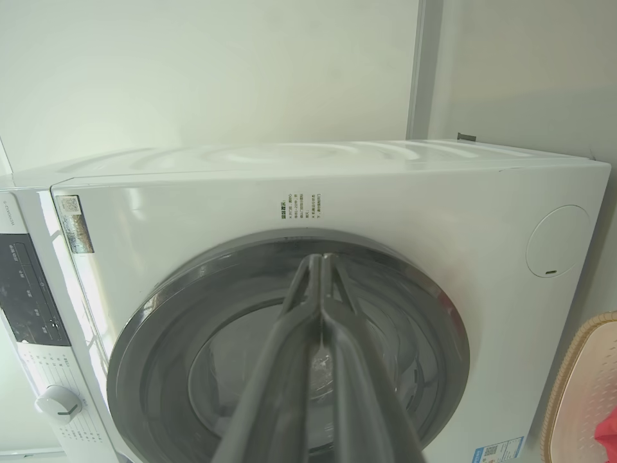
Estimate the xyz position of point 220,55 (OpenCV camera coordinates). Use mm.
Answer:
(-238, -476, 911)

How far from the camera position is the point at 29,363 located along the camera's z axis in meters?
0.451

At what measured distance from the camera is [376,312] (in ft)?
1.302

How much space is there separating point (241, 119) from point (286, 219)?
68.3 centimetres

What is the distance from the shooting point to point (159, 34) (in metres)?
0.886

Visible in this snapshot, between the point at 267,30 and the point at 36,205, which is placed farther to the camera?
the point at 267,30

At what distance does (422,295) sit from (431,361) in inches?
5.03

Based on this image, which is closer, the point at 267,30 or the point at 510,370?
the point at 510,370

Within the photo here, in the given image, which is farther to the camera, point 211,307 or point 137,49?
point 137,49

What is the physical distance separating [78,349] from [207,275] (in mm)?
235

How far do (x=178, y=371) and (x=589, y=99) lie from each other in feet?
2.458

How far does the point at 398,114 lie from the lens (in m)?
1.019

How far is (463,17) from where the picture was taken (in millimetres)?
847

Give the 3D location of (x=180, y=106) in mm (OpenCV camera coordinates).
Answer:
(-360, -354, 952)

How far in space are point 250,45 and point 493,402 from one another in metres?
1.028

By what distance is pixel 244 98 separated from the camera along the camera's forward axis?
0.953 m

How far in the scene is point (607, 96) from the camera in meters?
0.445

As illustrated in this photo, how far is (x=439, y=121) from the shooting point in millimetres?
1002

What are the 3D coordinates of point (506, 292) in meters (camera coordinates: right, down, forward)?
(0.303, 0.092, 0.454)

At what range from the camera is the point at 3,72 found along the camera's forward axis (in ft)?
2.906

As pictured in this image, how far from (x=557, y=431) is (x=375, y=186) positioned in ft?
1.395
